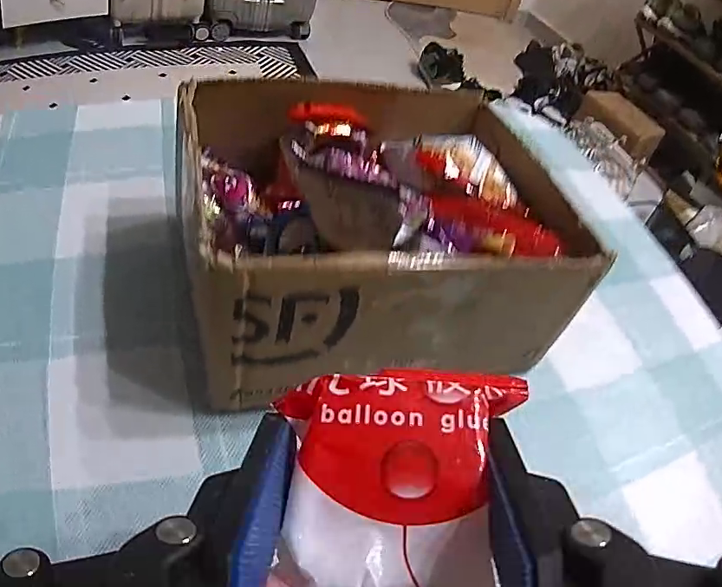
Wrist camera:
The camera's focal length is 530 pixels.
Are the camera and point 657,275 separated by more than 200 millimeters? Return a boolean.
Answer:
true
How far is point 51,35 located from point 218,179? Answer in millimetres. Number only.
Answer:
1741
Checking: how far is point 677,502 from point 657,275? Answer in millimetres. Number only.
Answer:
255
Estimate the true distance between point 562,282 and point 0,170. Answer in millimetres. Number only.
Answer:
458
